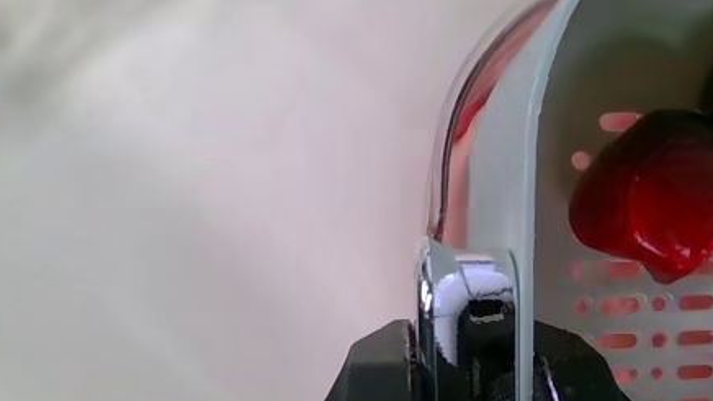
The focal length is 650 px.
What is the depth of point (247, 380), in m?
0.188
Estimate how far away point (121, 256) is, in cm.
18.5
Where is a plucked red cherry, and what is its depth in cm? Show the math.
Location: (659, 197)
Edges: (618, 256), (712, 125)
Size in pixels = √((712 - 618)² + (256 - 125)²) = 161 px
Actual size ≈ 3.2 cm
Distance = focal length × actual size / size in pixels = 650 × 3.2 / 161 = 12.9 cm
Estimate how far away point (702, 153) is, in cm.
12.8
